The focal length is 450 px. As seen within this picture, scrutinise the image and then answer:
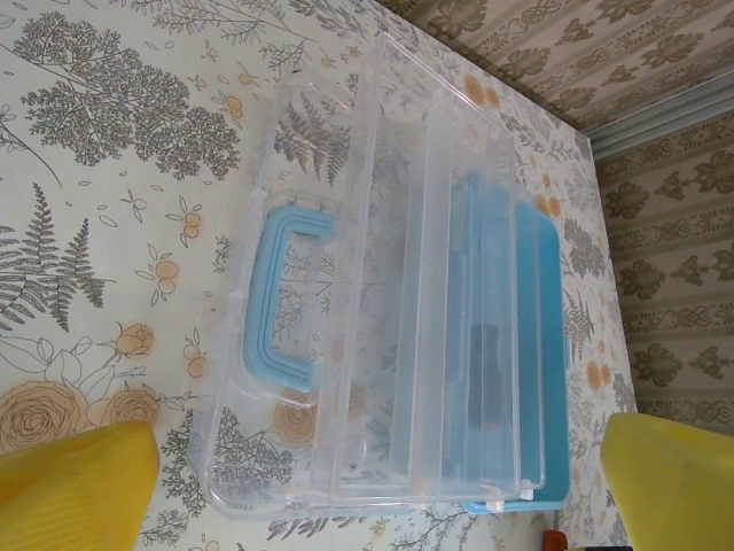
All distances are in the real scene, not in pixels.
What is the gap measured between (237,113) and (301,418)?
0.723ft

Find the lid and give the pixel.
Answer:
[344,321]

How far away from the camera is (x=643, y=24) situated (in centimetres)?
54.8

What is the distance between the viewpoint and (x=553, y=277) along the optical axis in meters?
0.442

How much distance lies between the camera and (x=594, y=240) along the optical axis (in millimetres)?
701

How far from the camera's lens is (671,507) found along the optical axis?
0.073 m

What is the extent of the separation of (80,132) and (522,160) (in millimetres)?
506

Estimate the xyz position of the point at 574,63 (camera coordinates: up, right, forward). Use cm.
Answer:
(29.3, 28.0, 61.0)

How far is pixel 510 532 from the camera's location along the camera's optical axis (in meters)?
0.428

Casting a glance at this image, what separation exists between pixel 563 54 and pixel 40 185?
612mm

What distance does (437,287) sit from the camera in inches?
10.23

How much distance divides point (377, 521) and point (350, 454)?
5.7 cm

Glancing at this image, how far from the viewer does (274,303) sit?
0.309 meters

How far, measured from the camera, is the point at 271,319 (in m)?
0.305

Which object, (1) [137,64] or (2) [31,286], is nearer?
(2) [31,286]

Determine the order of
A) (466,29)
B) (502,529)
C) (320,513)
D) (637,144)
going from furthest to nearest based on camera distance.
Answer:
(637,144)
(466,29)
(502,529)
(320,513)

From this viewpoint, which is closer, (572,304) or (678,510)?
(678,510)

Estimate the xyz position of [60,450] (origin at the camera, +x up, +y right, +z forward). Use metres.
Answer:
(-0.031, -0.055, 0.078)
